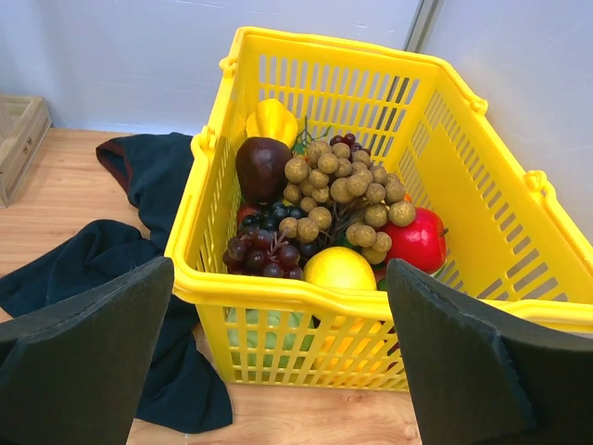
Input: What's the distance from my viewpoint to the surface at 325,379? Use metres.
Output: about 0.383 meters
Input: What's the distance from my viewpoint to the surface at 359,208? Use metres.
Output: about 0.418 meters
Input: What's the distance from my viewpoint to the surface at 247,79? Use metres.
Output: about 0.522 meters
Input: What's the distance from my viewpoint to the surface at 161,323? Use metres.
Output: about 0.139 meters
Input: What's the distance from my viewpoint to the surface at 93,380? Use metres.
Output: about 0.091 meters
